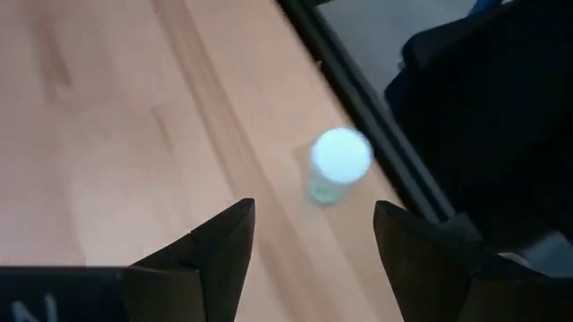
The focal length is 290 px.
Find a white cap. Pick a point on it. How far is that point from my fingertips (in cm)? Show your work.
Where the fingertips would meet: at (315, 214), depth: about 11.0 cm
White cap: at (341, 151), depth: about 13.4 cm
Forward = object depth - fingertip depth = 13.4 - 11.0 = 2.4 cm
Right of the fingertips: about 1.4 cm
Down from the fingertips: about -2.5 cm
Straight-line distance = sqrt(forward^2 + right^2 + down^2) = sqrt(2.4^2 + 1.4^2 + (-2.5)^2) = 3.7 cm
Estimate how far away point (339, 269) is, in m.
0.18
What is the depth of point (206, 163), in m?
0.20
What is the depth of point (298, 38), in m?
0.24
